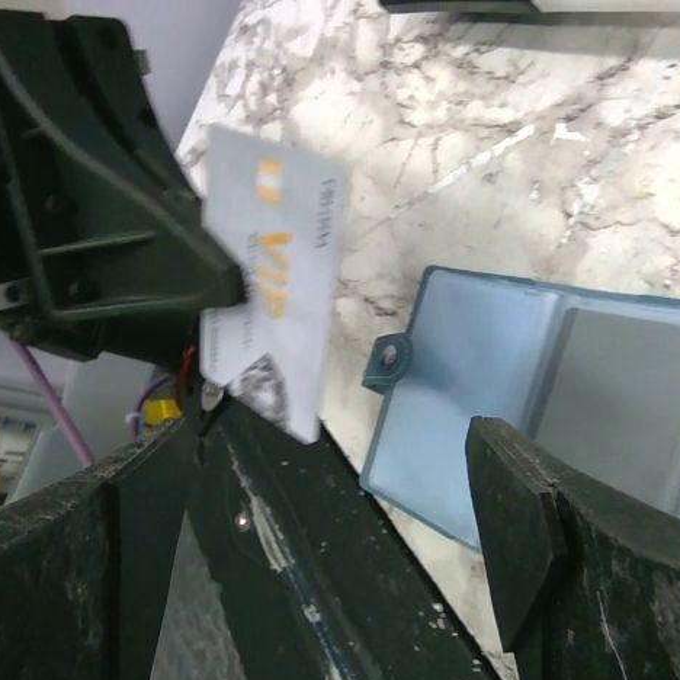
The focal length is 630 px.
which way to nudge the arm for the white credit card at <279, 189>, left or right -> left
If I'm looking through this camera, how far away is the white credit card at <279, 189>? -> around 170 mm
